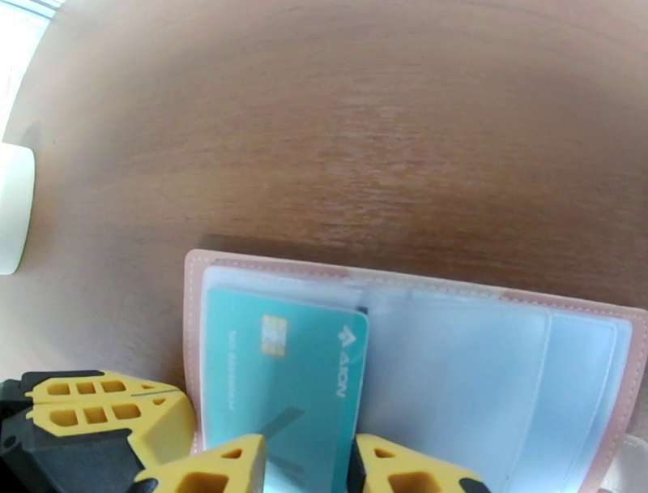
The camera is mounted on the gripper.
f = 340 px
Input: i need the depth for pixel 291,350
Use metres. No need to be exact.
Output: ~0.10 m
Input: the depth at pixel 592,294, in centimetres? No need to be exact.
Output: ~7 cm
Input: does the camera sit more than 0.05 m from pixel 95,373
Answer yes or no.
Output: yes
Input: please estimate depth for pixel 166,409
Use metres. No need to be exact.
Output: ~0.10 m
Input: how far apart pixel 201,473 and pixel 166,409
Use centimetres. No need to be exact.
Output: ~4 cm
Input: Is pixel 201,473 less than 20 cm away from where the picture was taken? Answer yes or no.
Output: yes
